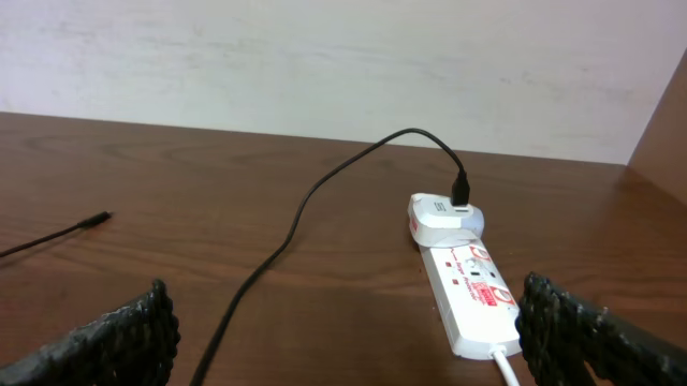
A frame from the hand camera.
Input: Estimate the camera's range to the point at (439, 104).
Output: 59.0 cm
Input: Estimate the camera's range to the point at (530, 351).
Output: 9.2 cm
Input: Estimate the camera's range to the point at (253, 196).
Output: 44.2 cm
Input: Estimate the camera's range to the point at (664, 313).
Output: 32.9 cm
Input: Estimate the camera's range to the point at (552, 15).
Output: 52.1 cm
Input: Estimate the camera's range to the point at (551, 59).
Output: 55.3 cm
